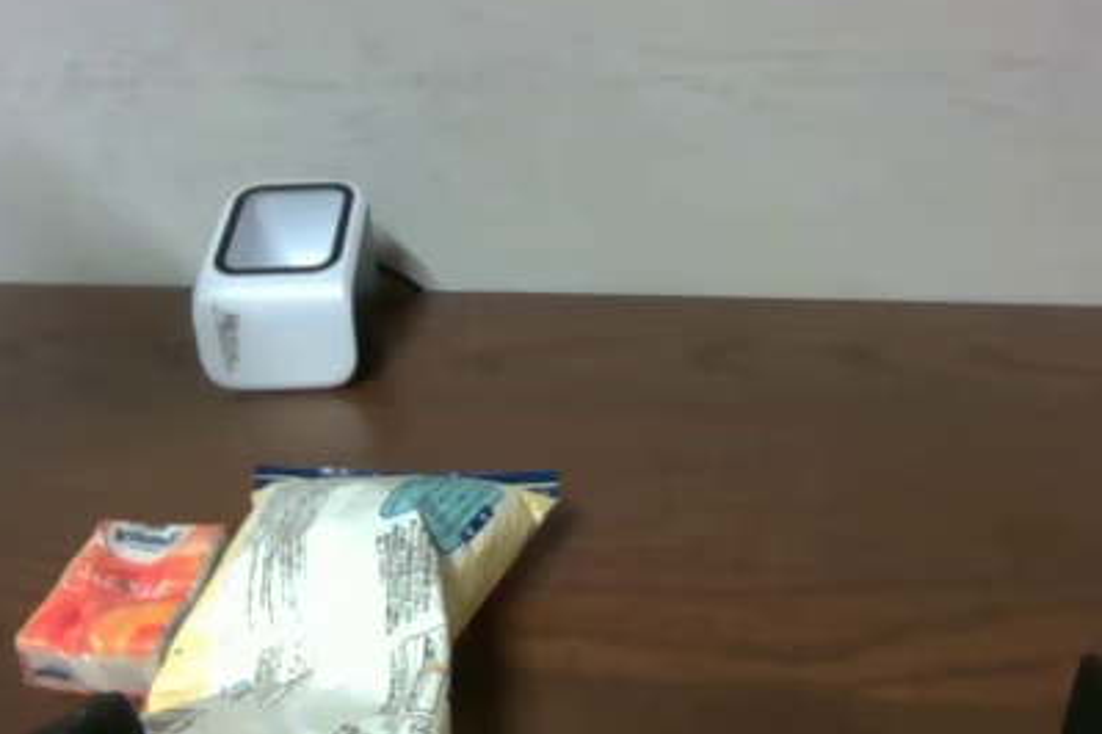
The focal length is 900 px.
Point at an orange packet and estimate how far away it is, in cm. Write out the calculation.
Pixel: (125, 591)
Opposite edges: (68, 688), (154, 524)
Apparent span = sqrt((154 - 68)**2 + (688 - 524)**2) = 185 px
Real span ~ 7.0 cm
Distance from the camera = focal length * real span / apparent span = 900 * 7.0 / 185 = 34.1 cm
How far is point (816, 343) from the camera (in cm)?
53.5
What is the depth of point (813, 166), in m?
0.544
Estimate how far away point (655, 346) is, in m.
0.536
